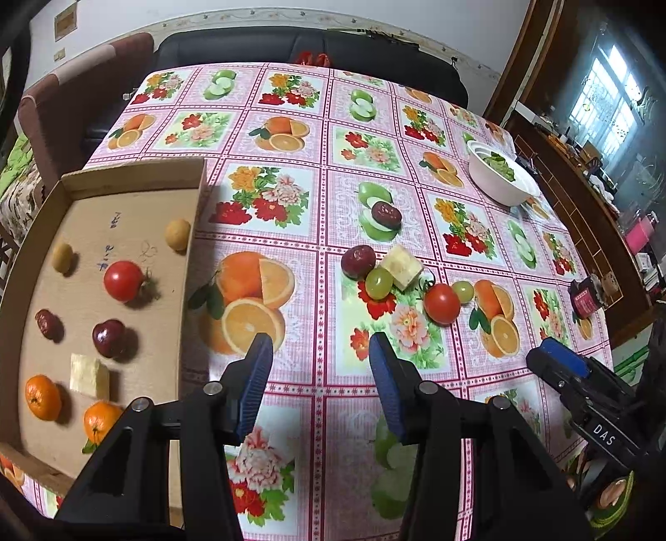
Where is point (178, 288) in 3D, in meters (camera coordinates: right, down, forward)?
(-0.111, 0.012, 0.179)

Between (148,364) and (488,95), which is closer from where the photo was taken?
(148,364)

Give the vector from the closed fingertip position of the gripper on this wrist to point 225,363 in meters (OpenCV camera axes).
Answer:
(-0.065, 0.028, 0.031)

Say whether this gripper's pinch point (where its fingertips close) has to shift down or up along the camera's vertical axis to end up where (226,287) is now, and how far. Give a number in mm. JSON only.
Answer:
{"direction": "up", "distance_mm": 23}

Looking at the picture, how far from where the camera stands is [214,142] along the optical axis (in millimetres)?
282

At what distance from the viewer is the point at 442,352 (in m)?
0.193

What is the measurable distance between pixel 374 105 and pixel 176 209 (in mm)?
368

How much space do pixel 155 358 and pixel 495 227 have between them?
41.7 centimetres

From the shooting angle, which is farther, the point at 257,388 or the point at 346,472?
the point at 346,472

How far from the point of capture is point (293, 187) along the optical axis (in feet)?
0.863

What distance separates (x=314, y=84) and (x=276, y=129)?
14.5 centimetres

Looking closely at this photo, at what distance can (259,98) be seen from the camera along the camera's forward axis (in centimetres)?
33.5

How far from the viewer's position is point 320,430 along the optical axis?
14.9 cm

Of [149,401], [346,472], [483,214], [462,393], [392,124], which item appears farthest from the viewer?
[392,124]

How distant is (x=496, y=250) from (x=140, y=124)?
1.817 feet

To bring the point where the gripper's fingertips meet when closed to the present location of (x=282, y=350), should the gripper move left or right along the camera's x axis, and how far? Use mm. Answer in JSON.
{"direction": "left", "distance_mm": 27}

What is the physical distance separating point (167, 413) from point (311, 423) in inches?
4.31

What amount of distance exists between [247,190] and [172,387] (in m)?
0.199

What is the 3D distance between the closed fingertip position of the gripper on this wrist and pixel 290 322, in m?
0.061

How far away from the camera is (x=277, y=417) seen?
5.87 inches

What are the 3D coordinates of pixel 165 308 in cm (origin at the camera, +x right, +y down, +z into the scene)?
(-11.7, 2.6, 16.7)

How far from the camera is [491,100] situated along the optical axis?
108.6cm

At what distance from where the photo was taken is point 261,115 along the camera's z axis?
324mm

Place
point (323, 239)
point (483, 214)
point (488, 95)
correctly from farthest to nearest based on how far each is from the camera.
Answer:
1. point (488, 95)
2. point (483, 214)
3. point (323, 239)

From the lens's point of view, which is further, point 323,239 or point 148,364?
point 323,239

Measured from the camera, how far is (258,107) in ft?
1.079

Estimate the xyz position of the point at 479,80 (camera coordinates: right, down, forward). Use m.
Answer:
(1.016, -1.228, 1.044)
